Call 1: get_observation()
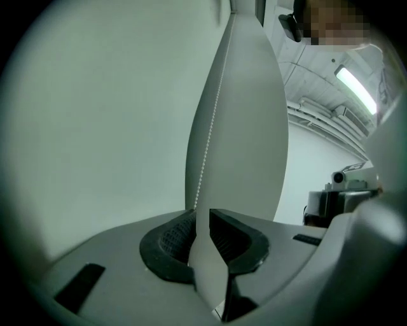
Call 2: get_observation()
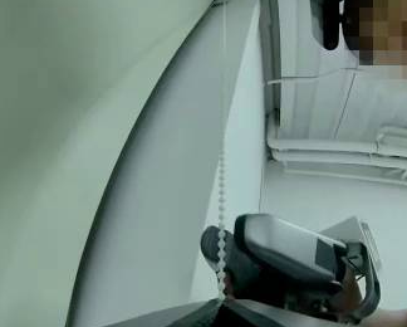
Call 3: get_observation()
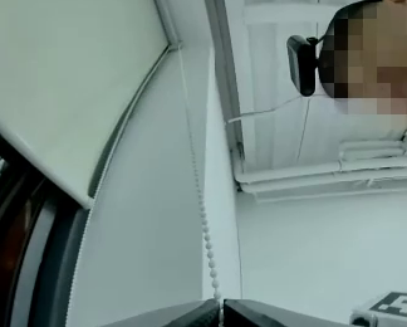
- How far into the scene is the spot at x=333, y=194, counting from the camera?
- 6.0 ft.
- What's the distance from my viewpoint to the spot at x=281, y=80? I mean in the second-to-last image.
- 4.5 ft.
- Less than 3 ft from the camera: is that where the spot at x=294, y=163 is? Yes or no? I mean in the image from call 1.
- No.
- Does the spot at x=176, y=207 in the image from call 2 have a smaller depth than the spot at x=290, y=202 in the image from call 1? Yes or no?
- Yes.
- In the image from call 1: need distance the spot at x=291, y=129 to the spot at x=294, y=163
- 2.3 ft.
